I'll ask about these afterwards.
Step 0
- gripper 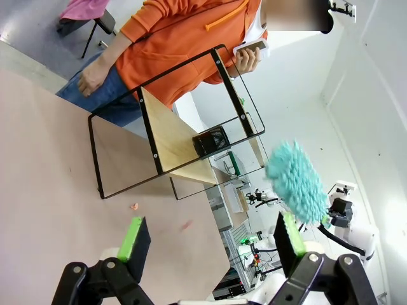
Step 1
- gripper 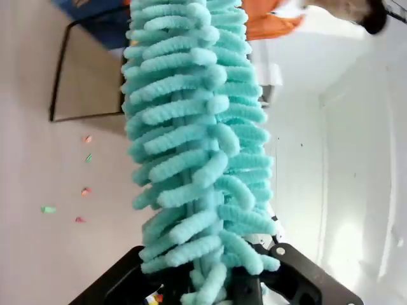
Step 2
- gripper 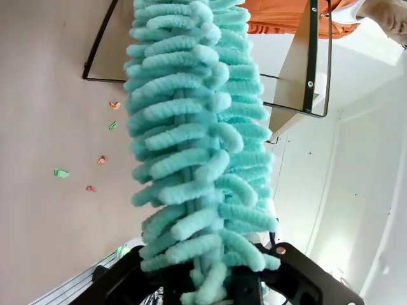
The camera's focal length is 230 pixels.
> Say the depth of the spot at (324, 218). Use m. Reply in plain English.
Depth: 3.10 m.
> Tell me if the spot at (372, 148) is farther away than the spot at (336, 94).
Nope.
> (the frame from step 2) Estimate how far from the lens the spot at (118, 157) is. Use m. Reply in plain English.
Around 0.49 m.
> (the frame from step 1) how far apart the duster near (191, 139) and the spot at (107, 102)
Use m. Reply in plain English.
Roughly 0.51 m in a straight line.
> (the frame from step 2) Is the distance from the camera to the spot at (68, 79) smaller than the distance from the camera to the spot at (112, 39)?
Yep.
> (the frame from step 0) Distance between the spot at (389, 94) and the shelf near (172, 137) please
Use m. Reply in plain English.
It comes to 2.10 m.
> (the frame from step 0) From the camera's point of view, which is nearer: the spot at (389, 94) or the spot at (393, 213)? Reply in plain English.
The spot at (389, 94) is closer to the camera.
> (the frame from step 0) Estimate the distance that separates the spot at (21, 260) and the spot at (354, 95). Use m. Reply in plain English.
It comes to 3.02 m.
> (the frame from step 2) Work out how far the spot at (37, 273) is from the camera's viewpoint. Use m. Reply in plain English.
About 0.26 m from the camera.
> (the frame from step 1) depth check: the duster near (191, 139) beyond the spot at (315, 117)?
Nope.
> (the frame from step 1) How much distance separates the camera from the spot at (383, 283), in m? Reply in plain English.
1.47 m from the camera.
